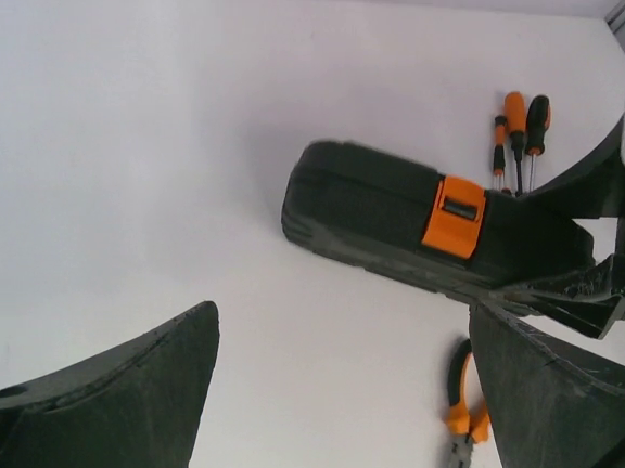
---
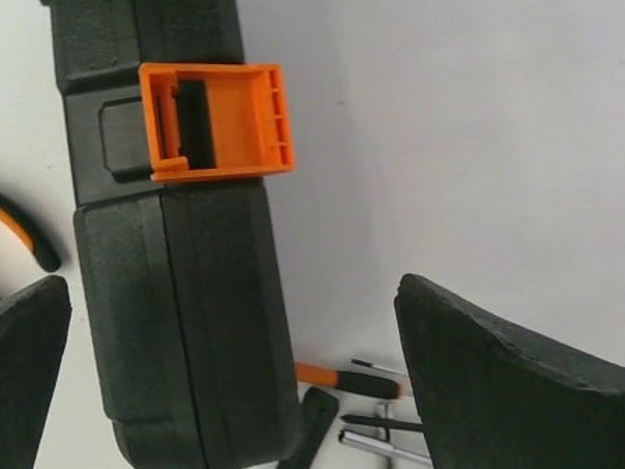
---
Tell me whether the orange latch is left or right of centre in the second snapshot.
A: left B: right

A

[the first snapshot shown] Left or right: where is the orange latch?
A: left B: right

B

